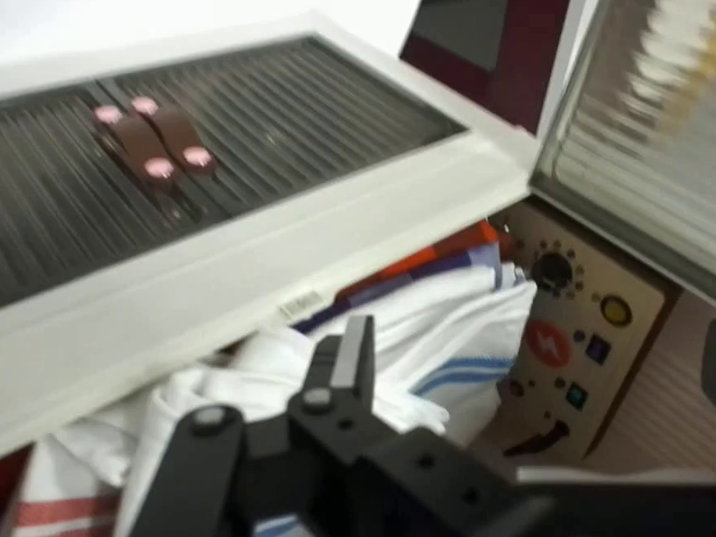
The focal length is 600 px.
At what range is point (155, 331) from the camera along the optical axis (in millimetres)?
266

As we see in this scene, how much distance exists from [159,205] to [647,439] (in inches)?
15.00

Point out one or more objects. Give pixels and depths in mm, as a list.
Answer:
- towels (448, 318): 364 mm

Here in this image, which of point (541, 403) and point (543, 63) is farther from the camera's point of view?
point (543, 63)

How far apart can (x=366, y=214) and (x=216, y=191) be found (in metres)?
0.085

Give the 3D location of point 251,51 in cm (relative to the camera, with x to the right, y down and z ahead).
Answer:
(-8.3, -17.3, 49.3)

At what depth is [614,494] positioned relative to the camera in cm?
9.0

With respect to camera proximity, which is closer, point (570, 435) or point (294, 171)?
point (294, 171)

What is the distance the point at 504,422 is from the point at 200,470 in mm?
460

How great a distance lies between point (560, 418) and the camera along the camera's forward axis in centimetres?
47.0

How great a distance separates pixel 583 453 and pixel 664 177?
0.250 metres

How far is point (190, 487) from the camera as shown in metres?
0.093

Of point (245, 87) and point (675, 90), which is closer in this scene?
point (675, 90)

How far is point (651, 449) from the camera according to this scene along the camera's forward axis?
1.451 feet

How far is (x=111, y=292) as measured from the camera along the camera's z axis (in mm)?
282

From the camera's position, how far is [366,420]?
109 mm

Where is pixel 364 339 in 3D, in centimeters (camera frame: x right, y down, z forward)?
(0.2, 1.7, 14.1)

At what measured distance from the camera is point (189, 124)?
39.1 cm
